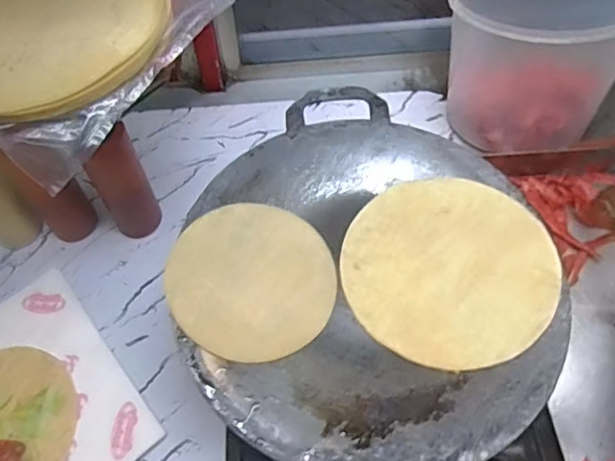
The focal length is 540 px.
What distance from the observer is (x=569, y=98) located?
0.670 meters

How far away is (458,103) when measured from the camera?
0.724 metres

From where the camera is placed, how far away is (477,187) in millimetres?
539

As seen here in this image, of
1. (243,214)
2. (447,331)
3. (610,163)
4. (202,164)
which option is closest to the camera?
(447,331)

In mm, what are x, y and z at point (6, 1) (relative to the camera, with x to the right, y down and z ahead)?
(-275, -210, 458)

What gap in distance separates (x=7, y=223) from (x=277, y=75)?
0.445 m

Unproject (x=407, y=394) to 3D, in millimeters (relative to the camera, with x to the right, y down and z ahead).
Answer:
(78, 130, 455)

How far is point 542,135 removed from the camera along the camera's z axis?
69.5cm

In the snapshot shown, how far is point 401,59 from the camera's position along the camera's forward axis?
85.0cm

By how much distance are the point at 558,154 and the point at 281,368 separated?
0.431 meters

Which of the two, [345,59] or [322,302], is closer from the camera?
[322,302]

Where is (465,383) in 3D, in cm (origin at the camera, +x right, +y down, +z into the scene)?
(12.3, 12.1, 45.7)

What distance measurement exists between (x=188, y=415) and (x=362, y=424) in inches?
8.43

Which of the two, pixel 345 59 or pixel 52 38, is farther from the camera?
pixel 345 59

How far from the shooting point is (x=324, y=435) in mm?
434

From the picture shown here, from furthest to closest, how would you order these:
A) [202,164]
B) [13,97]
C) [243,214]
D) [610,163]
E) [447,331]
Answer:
1. [202,164]
2. [610,163]
3. [243,214]
4. [447,331]
5. [13,97]

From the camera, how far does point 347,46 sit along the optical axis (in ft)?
2.862

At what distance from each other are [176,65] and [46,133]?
0.132 meters

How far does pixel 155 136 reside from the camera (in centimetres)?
77.9

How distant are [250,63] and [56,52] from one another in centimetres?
42.1

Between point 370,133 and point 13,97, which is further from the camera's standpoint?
point 370,133

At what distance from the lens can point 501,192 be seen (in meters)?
0.534

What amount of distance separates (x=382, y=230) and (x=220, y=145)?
0.335 metres
